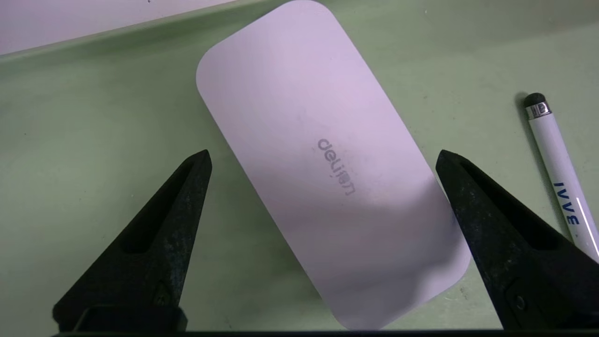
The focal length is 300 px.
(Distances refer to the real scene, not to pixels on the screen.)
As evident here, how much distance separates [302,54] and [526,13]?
0.382ft

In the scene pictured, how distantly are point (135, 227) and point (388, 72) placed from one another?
0.122 meters

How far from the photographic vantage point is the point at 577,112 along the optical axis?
0.141m

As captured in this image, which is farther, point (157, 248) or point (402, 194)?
point (402, 194)

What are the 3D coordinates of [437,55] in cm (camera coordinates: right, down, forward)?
(6.6, -5.4, 14.2)

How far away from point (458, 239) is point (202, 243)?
11.0 centimetres

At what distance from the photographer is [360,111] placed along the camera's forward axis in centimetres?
10.9

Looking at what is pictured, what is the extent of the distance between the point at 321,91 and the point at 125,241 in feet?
0.253

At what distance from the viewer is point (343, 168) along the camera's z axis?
0.108 metres

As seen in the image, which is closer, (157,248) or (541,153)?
(157,248)

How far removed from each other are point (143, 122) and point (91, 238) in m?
0.060

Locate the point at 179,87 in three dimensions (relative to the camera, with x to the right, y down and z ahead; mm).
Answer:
(-56, -39, 142)

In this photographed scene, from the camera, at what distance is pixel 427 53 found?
5.59 inches

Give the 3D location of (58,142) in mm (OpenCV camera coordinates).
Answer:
(-115, -14, 142)

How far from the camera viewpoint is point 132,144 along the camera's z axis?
0.142 meters

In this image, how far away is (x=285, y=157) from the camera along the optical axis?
0.364 ft

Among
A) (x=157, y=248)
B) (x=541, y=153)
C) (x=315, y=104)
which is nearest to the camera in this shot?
(x=157, y=248)

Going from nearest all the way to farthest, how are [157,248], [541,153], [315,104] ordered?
1. [157,248]
2. [315,104]
3. [541,153]

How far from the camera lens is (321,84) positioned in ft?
0.356

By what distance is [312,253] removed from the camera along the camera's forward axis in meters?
0.110

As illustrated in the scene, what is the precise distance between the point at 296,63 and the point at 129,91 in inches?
3.41

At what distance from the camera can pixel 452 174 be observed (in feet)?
0.355
